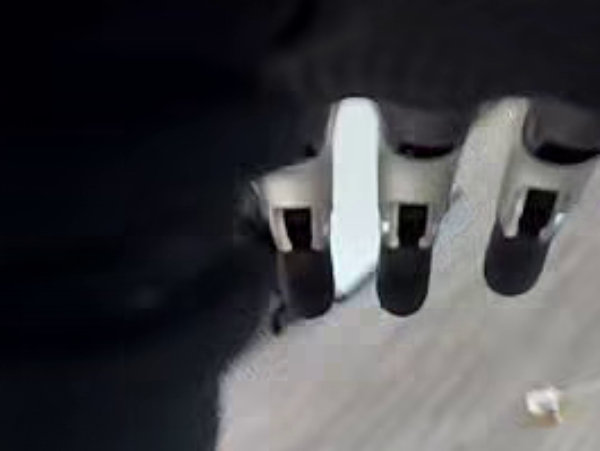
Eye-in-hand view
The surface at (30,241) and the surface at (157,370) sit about 15 millimeters from each other.
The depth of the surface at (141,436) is 66 millimeters.
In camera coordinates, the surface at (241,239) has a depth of 64 millimeters.
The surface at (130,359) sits 61 millimeters from the camera.
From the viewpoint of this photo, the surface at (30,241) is 57 millimeters away.
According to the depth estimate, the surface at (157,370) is 62 millimeters from the camera.
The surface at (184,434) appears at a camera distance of 70 millimeters.
